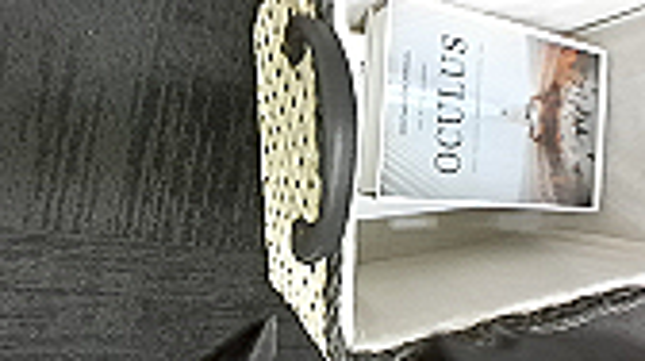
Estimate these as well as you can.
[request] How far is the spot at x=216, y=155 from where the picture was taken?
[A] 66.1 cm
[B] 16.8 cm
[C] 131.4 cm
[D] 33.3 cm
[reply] [D] 33.3 cm
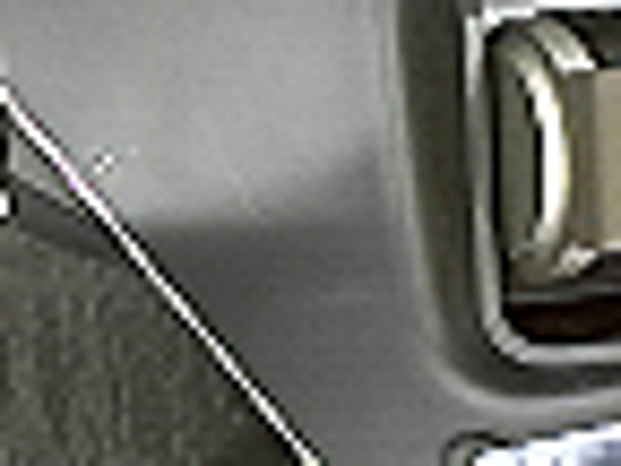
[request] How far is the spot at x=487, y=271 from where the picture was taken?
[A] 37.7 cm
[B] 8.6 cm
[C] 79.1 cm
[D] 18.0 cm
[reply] [A] 37.7 cm
